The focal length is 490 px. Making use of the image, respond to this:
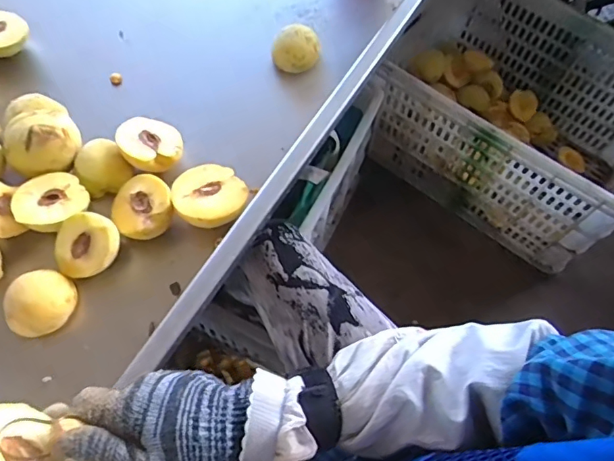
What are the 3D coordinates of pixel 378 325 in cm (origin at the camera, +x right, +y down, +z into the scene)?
(7.9, 10.4, 53.0)

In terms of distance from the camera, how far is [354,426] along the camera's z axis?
33.3 cm

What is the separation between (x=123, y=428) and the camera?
0.305 meters

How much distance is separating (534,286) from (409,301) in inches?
9.65

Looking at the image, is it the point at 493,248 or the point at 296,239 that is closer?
the point at 296,239

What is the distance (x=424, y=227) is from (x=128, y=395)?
0.779 meters

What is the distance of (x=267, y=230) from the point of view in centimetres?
53.5

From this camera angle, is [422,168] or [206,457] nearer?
[206,457]

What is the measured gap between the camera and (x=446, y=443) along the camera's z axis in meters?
0.323

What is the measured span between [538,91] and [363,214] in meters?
0.487

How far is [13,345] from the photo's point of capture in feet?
1.592

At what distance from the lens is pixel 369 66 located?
57.3 cm

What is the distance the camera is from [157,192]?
1.677ft

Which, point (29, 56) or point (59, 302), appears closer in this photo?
point (59, 302)

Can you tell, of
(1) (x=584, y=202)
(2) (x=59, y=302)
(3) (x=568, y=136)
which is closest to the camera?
(2) (x=59, y=302)

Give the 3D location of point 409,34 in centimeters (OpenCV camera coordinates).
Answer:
(21.4, -40.6, 100.9)

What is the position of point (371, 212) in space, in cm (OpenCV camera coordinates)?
(13.8, -3.8, 102.2)

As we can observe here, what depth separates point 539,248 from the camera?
94.9cm

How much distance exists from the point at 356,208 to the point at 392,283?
0.177 meters

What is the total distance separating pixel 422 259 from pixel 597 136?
0.495 meters

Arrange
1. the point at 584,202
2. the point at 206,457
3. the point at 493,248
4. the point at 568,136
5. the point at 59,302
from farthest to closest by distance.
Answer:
1. the point at 568,136
2. the point at 493,248
3. the point at 584,202
4. the point at 59,302
5. the point at 206,457

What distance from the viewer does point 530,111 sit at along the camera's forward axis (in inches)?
44.40

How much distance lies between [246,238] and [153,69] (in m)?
0.325
